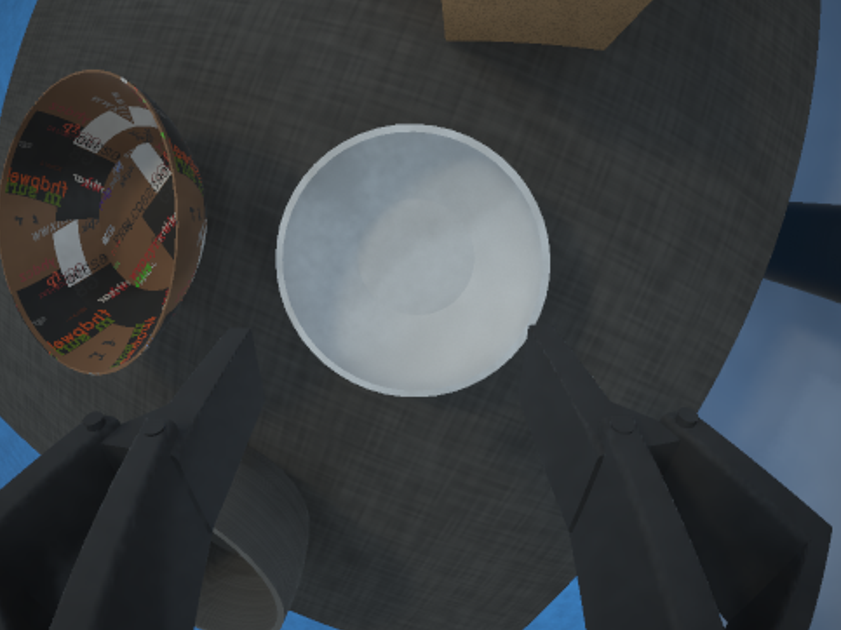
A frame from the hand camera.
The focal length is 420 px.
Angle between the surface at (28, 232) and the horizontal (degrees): 70 degrees
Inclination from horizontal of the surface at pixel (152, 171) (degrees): 0 degrees
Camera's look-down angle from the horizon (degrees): 75 degrees
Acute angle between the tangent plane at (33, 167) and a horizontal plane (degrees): 70 degrees
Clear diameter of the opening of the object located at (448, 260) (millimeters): 104 mm
